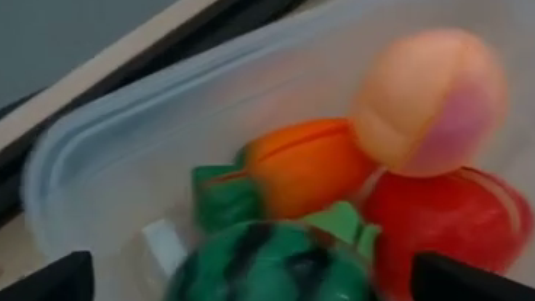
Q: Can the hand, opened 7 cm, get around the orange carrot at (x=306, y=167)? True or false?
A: True.
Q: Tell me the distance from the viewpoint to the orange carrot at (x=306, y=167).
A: 17.5 cm.
